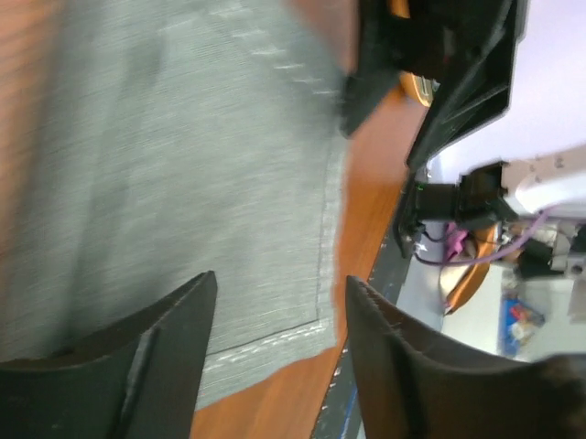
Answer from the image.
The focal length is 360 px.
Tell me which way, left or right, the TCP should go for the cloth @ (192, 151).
left
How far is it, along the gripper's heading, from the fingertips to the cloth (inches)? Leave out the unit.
2.6
